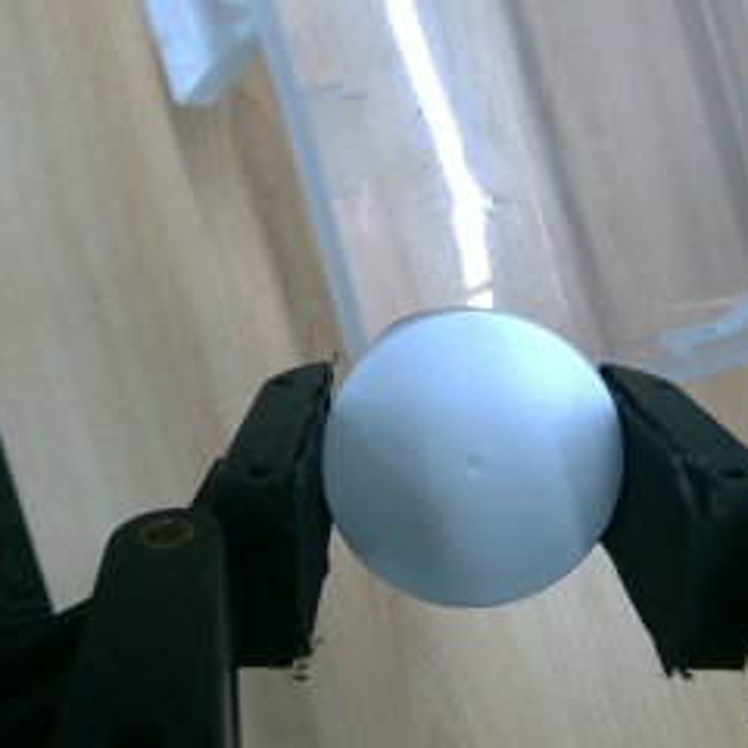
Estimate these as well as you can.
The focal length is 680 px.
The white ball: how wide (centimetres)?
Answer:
I'd estimate 3.9 cm.
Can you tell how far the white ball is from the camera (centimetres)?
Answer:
Approximately 8.6 cm.
